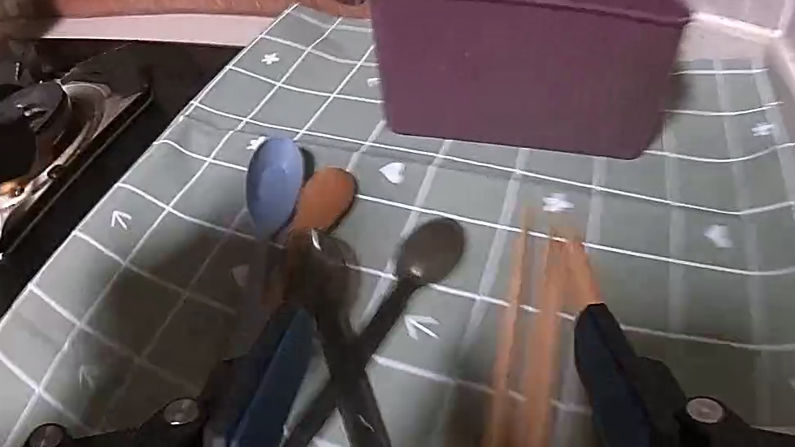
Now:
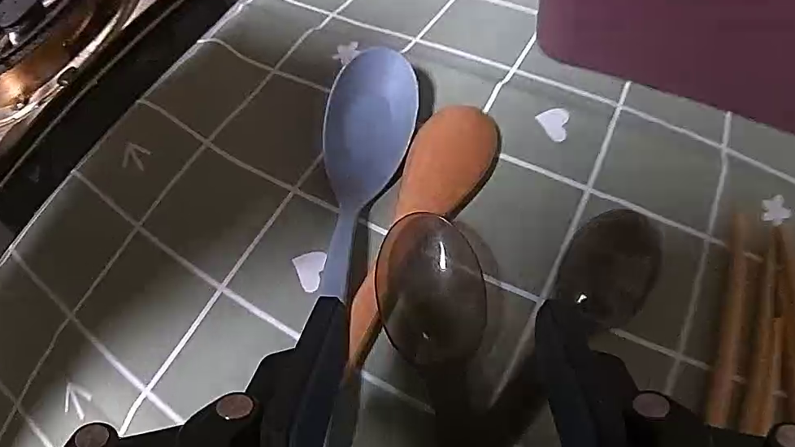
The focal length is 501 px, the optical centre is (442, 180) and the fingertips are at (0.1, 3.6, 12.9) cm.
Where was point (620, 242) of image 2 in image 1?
[438, 236]
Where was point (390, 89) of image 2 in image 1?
[285, 163]
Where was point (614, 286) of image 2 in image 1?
[433, 261]
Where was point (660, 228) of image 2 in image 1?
[466, 225]
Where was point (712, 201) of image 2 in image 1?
[502, 205]
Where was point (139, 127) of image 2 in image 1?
[120, 201]
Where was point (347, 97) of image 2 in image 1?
[258, 171]
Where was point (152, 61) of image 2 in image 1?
[116, 157]
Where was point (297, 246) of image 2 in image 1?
[232, 262]
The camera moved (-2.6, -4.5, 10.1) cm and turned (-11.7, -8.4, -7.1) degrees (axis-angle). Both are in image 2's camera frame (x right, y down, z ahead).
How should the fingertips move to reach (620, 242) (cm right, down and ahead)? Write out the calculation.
In image 1: (438, 236)
Lens distortion: too large to triangulate
Depth by eye ≈ 16.7 cm
Right of the camera ≈ 6.3 cm
Down from the camera ≈ 2.2 cm
Offset = (right, down, depth) - fingertips = (6.3, 2.2, 16.7) - (0.1, 3.6, 12.9) = (6.2, -1.4, 3.8) cm
Would the fingertips close on that exact spot? no
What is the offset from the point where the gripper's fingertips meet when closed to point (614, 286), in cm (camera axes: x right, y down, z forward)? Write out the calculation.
In image 1: (433, 261)
Lens distortion: small
Corrected for the turn = (433, 261) rotated by (11.7, 8.4, 7.1) degrees = (503, 161)
Shift in y = 161 - 286 = -125 px
Pixels from centre = 161 - 180 = -19 px
Depth = (focal length * move down - pixels from centre * move ahead) / shift = (501 * (-4.5) - (-19) * 10.1) / (-125) = (-2254.5 - (-191.9)) / (-125) = -2062.6 / (-125) = 16.5 cm
Right of the camera ≈ 6.0 cm
Down from the camera ≈ 3.7 cm
Offset = (right, down, depth) - fingertips = (6.0, 3.7, 16.5) - (0.1, 3.6, 12.9) = (5.9, 0.1, 3.6) cm
Would the fingertips close on that exact spot? no
